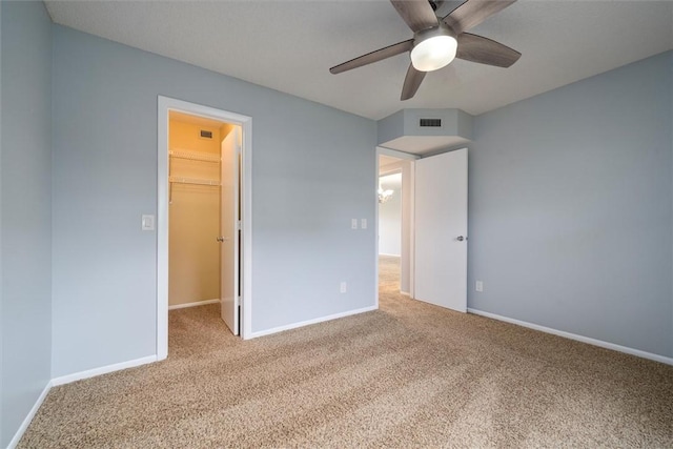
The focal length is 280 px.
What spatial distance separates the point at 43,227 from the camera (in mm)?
1687

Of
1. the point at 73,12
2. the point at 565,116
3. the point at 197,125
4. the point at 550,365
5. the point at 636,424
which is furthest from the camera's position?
the point at 197,125

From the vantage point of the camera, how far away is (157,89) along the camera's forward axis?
7.24ft

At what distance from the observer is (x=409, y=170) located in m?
4.26

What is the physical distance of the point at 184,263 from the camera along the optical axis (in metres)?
3.66

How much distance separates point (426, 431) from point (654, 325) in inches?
86.7

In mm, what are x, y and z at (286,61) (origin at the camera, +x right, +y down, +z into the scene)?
(-413, -1347, 2293)

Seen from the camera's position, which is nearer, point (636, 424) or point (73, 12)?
point (636, 424)

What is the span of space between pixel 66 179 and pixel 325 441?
2.30 metres

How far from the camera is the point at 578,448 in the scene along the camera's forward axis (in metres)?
1.32

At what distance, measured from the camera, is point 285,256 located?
283cm

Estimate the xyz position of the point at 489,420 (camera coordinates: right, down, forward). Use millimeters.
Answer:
(831, 1062, 1507)

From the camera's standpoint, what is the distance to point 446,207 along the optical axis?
3.57 metres

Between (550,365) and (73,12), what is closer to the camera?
(73,12)

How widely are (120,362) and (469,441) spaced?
234cm

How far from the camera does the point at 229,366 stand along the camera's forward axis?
210 centimetres

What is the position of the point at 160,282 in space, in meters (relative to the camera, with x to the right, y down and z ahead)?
(-1.38, 0.45, 2.18)

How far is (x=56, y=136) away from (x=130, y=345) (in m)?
1.55

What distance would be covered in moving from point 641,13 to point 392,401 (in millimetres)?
2872

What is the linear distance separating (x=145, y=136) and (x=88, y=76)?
0.49m

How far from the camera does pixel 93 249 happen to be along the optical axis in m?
1.95

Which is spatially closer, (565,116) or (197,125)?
(565,116)

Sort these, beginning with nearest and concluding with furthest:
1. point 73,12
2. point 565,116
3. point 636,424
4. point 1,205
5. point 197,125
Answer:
point 1,205 < point 636,424 < point 73,12 < point 565,116 < point 197,125
